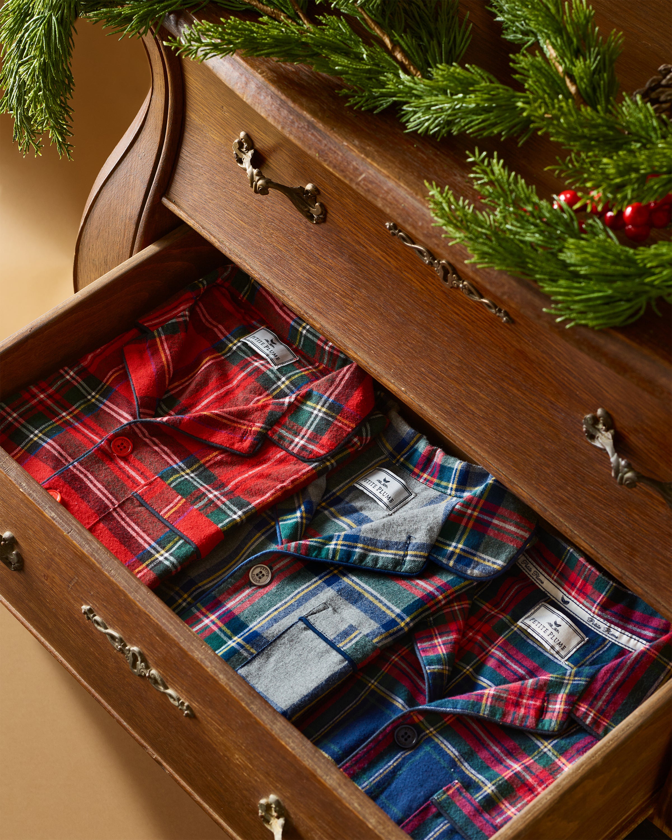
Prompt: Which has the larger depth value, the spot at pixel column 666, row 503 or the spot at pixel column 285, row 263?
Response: spot at pixel column 285, row 263

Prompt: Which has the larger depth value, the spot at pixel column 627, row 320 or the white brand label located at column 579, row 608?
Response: white brand label located at column 579, row 608

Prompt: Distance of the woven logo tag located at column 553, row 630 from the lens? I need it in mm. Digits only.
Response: 1095

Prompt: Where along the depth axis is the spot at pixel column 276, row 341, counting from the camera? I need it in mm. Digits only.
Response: 1240

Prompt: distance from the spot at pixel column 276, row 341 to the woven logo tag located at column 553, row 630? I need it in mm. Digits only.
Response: 374

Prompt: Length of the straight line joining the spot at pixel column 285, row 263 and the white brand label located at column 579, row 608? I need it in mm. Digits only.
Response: 381

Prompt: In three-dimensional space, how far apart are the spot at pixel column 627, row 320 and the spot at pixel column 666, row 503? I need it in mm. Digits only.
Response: 139

